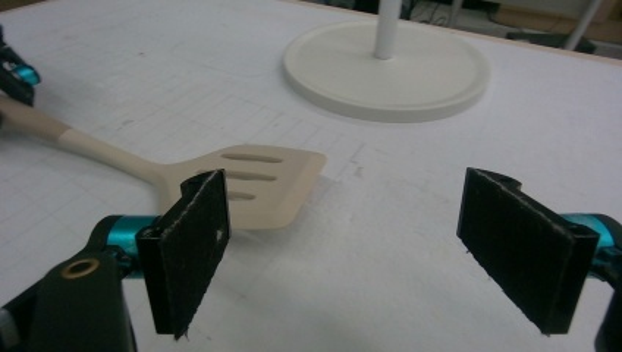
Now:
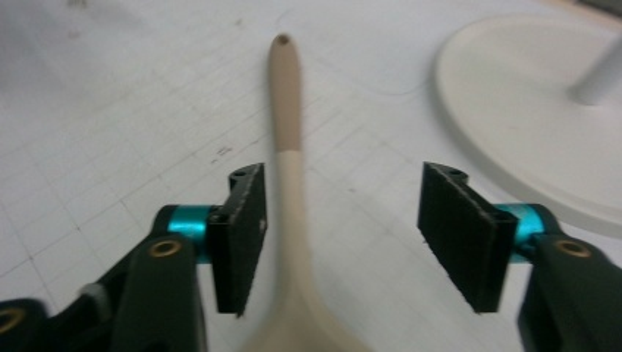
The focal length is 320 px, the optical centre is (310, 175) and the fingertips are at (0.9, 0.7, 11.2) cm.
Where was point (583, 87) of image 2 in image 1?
[377, 50]
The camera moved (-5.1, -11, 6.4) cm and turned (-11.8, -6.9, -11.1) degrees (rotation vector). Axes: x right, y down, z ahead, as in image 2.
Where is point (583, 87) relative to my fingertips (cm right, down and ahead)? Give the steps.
Same point in image 1: (377, 50)
Lens distortion: small
Corrected for the turn = (377, 50) rotated by (11.8, 6.9, 11.1) degrees = (462, -18)
Shift in x = 462 - 583 = -121 px
Pixels from centre = 462 - 310 = 152 px
Depth = (focal length * move right - pixels from centre * move ahead) / shift = (320 * (-5.1) - 152 * 6.4) / (-121) = (-1632 - 972.8) / (-121) = -2604.8 / (-121) = 21.5 cm
Right of the camera ~ 18.5 cm
Down from the camera ~ -6.0 cm
Offset = (right, down, depth) - fingertips = (18.5, -6.0, 21.5) - (0.9, 0.7, 11.2) = (17.6, -6.7, 10.3) cm
Between the fingers? no
